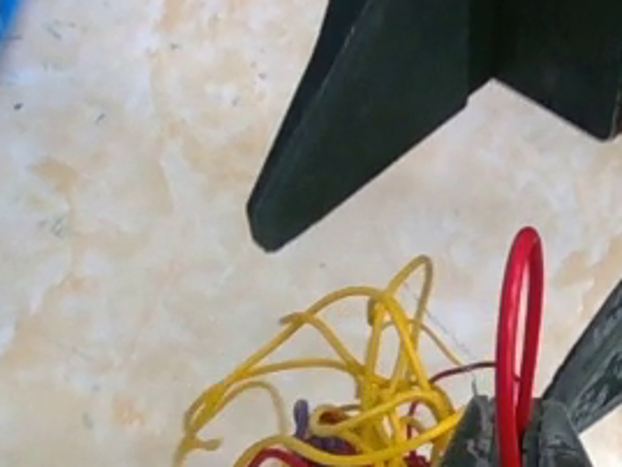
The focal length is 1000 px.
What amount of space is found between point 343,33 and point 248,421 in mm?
244

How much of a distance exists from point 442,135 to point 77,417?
0.216 metres

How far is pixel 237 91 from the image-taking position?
1.623 ft

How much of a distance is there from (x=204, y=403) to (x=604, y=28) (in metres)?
0.255

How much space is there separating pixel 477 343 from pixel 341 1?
266 mm

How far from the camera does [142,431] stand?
0.412m

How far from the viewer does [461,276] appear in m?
0.463

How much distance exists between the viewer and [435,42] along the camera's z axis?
0.226 metres

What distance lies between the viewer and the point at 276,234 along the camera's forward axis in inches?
8.61

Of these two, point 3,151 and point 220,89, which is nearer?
point 3,151

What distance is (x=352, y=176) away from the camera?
22.8 cm

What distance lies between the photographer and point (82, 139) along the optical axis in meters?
0.473

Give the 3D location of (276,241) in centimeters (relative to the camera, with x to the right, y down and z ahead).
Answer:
(-0.6, 0.2, 22.0)

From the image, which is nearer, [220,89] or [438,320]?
[438,320]

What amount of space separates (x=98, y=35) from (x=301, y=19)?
97mm

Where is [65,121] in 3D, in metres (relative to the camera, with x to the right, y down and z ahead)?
(-0.105, -0.049, 0.476)

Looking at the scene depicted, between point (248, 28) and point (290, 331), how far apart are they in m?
0.170

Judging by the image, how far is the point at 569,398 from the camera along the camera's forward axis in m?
0.166

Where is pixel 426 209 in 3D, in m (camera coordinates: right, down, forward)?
(0.056, -0.012, 0.478)

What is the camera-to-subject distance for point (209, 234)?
458 mm
